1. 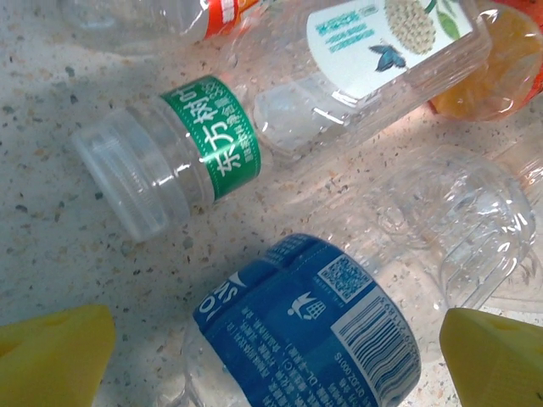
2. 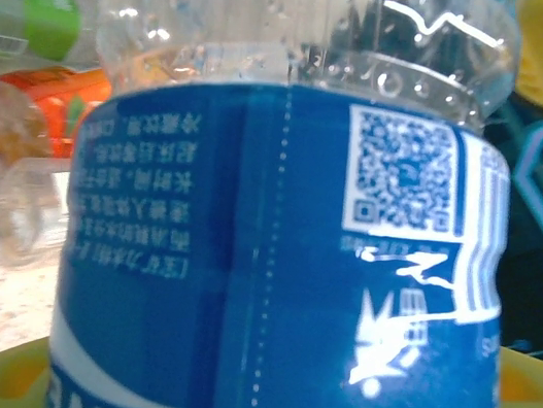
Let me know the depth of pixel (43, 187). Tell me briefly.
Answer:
Roughly 214 millimeters.
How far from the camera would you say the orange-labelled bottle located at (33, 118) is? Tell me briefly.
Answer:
Close to 227 millimeters.
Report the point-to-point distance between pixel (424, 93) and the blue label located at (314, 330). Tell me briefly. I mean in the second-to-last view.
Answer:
Straight line: 96 millimeters.
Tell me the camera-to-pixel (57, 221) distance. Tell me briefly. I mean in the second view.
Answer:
About 213 millimeters.
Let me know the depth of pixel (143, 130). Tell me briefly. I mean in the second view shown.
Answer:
55 millimeters.
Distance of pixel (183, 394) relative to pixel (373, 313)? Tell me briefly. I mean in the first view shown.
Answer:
roughly 84 millimeters
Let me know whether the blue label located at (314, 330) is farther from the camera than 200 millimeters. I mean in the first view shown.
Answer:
no
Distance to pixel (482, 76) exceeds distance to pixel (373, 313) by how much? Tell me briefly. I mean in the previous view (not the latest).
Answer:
Approximately 72 millimeters.
